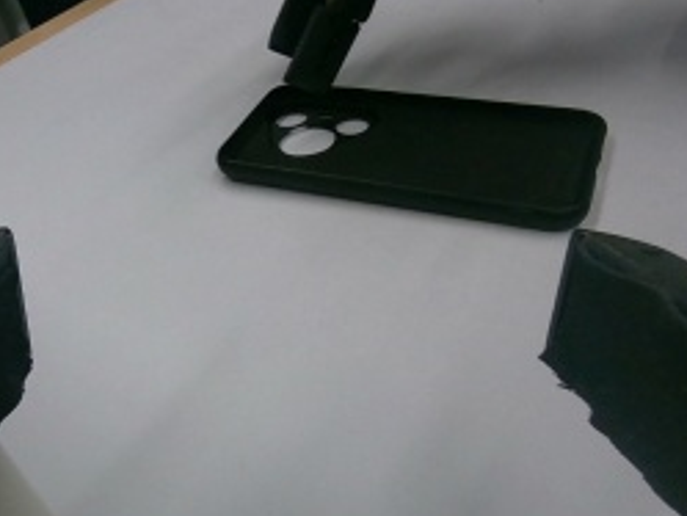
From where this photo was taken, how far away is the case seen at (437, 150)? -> 297 mm.
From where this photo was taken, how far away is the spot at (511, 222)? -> 255 mm.
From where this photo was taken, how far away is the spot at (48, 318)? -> 234 mm.
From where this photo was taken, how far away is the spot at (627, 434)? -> 85 mm.
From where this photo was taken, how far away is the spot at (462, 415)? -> 191 mm.
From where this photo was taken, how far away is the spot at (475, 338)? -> 213 mm.
